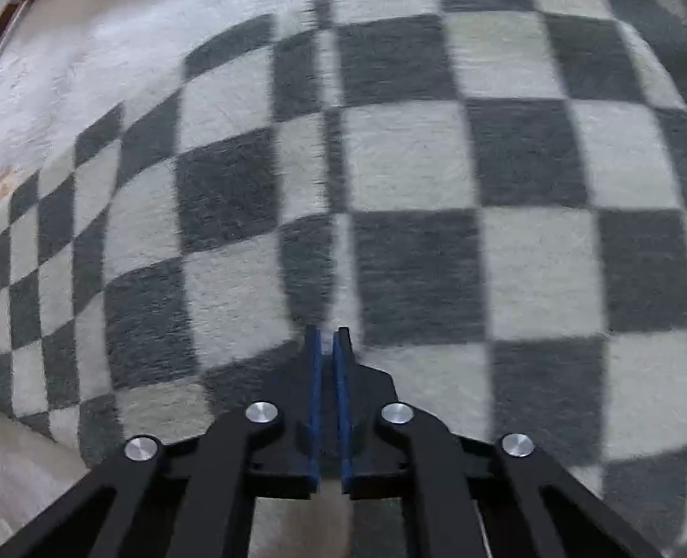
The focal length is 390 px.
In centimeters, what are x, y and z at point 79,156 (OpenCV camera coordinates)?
(-16.4, -7.3, 19.0)

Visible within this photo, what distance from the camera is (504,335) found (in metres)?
0.123

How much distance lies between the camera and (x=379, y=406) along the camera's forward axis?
0.304ft

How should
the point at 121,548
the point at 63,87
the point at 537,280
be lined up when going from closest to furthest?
1. the point at 121,548
2. the point at 537,280
3. the point at 63,87

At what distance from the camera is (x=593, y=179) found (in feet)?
0.403

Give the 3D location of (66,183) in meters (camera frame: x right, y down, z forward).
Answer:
(-0.172, -0.056, 0.191)

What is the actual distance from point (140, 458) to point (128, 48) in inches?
12.18

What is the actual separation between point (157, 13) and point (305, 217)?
0.845 feet

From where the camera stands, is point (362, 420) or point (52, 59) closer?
point (362, 420)

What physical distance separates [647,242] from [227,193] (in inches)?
6.62

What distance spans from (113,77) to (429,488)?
32.6 centimetres

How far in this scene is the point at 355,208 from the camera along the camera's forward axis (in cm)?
13.6

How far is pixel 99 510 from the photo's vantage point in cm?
5.9

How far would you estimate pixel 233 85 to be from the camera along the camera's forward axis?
0.154 metres

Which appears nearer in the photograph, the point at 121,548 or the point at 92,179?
the point at 121,548

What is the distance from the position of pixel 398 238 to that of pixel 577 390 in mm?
86

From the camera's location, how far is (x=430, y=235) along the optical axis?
13.1 centimetres

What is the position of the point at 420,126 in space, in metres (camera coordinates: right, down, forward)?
(0.030, -0.058, 0.138)

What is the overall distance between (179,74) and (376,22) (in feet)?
0.339

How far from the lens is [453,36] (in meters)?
0.141

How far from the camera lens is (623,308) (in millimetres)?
115

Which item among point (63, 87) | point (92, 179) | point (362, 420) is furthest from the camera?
point (63, 87)

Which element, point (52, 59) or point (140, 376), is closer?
point (140, 376)
